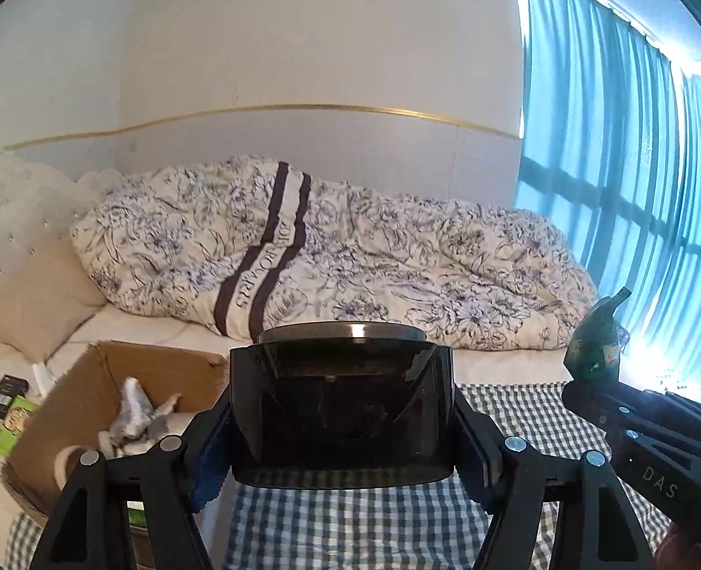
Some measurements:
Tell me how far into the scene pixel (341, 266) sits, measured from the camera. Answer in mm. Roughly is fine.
Roughly 837 millimetres
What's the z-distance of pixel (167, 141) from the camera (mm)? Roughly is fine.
Roughly 1182 millimetres
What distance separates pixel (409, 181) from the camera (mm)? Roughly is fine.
Roughly 1258 millimetres
